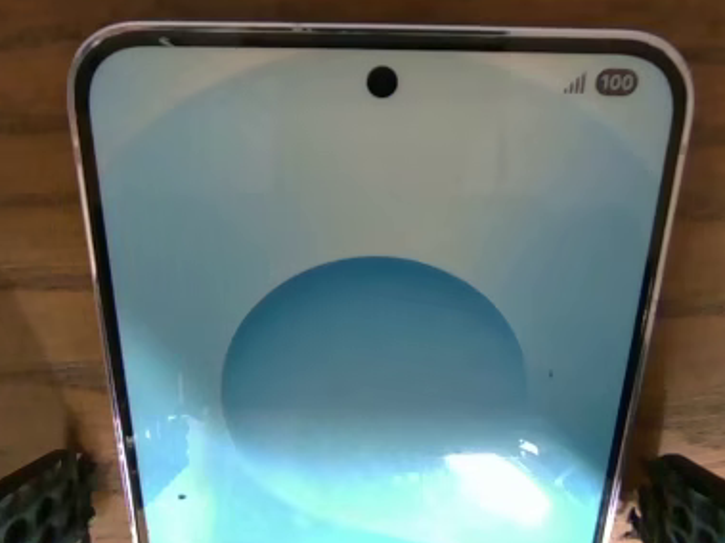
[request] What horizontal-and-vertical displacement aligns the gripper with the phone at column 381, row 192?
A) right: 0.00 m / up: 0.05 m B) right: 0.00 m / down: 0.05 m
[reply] A
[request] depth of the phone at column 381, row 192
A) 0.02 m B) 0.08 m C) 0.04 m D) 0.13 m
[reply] B
